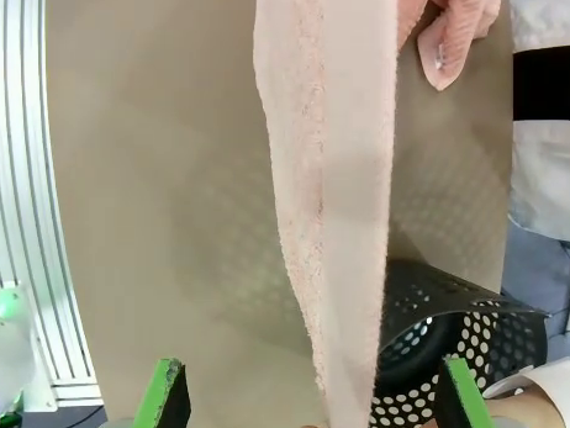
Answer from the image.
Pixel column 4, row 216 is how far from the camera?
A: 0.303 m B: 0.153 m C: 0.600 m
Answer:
C
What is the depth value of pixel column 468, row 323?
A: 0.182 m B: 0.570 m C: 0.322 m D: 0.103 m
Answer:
B
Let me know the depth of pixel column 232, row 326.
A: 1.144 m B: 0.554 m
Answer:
B
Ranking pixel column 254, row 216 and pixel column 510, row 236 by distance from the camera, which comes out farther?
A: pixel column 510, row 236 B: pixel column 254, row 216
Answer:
A
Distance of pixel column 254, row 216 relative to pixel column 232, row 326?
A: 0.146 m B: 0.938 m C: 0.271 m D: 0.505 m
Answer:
A
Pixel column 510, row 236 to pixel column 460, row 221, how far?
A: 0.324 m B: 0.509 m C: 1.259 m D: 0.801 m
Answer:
C
